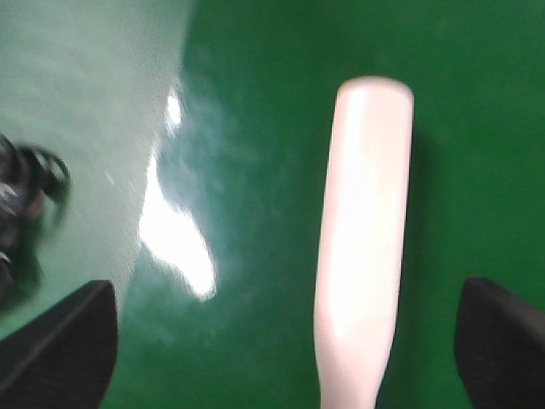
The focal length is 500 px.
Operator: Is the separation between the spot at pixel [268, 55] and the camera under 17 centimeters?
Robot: No.
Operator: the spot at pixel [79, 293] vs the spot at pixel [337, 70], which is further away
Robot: The spot at pixel [337, 70].
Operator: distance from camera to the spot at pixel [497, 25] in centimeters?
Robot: 30.4 centimeters.
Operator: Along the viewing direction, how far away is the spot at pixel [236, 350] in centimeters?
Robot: 28.9 centimeters.
